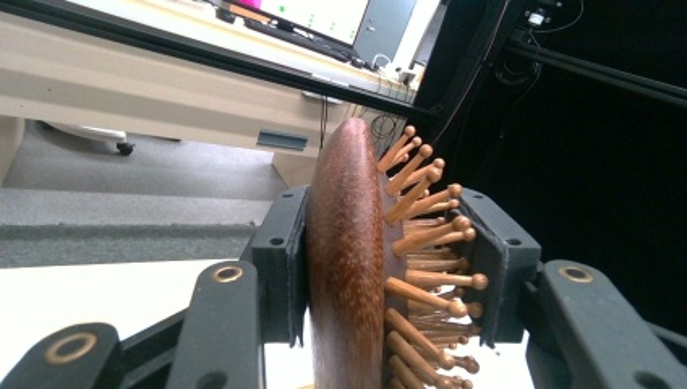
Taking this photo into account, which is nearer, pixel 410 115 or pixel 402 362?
pixel 402 362

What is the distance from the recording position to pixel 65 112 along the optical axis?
106.7cm

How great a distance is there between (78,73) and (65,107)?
0.12 m

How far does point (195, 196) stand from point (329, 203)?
1601 mm

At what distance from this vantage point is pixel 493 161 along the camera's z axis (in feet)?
4.54

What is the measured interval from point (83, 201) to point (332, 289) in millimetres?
1523

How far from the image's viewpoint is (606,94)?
105.0 cm

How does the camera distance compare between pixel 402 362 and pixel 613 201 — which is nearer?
pixel 402 362

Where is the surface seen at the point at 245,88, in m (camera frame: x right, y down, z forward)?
(-0.355, -0.382, 1.258)

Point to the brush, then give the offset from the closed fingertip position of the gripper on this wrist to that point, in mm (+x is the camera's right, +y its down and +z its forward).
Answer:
(349, 260), offset (-9, 6, -40)

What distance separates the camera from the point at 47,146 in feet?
4.81

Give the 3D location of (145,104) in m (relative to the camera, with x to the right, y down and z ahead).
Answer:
(-0.657, -0.298, 1.153)

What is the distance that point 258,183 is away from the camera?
184.3cm

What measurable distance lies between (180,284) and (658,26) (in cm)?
131.1

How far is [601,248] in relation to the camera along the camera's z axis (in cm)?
107.1

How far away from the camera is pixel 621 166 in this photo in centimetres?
102.8

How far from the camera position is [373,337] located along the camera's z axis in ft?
0.23

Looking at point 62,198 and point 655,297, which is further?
point 62,198
